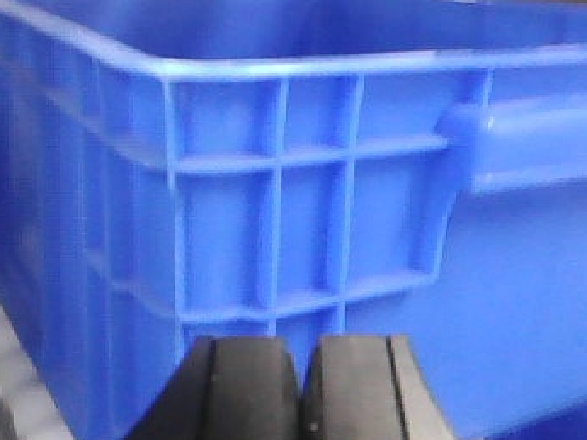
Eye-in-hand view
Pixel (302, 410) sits 9.9 centimetres from the camera.
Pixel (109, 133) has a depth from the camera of 27.4 centimetres.
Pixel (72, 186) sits 32.6 centimetres from the camera.
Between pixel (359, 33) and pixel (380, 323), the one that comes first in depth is pixel (380, 323).
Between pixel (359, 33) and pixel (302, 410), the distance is 59.8 centimetres.
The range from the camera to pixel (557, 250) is 33.8 centimetres.
